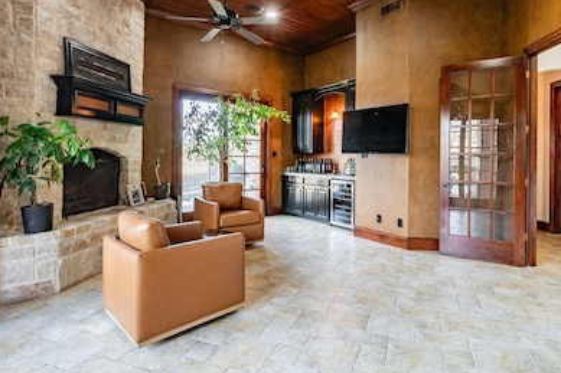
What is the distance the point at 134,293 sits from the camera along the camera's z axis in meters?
2.34

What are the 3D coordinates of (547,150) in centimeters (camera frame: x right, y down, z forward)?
(444, -62, 522)

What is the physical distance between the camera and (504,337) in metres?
2.33

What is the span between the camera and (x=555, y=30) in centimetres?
287

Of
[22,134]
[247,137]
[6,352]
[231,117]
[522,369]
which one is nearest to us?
[522,369]

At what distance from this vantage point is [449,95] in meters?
4.00

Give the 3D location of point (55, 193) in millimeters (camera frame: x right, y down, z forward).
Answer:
(-2184, 35, 3606)

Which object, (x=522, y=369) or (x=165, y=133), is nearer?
(x=522, y=369)

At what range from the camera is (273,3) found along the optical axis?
16.0ft

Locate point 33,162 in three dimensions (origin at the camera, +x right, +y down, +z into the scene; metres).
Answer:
(-1.99, -0.23, 2.98)

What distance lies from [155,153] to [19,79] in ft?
8.42

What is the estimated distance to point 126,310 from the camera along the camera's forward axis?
2.47 meters

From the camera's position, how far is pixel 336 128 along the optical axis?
6.86 metres

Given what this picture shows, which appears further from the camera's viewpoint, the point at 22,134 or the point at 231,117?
the point at 231,117

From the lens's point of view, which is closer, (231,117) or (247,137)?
(231,117)

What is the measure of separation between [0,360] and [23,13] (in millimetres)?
2801

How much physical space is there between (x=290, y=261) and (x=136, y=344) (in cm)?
199

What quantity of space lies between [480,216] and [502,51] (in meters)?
2.13

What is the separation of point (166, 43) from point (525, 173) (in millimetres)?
5537

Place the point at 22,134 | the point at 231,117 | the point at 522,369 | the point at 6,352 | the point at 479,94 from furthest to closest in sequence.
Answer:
the point at 231,117, the point at 479,94, the point at 22,134, the point at 6,352, the point at 522,369

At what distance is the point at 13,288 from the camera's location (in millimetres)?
3117

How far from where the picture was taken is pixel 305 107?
6936 mm

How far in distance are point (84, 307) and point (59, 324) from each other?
283 mm
